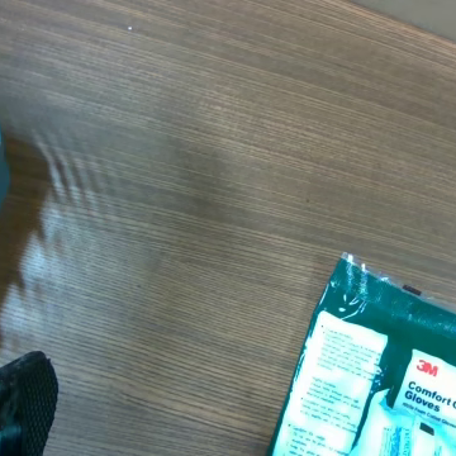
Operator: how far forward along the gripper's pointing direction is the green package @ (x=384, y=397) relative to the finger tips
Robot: 13.1 centimetres.
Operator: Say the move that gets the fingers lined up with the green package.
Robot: 7.8 centimetres right, 15.5 centimetres down.
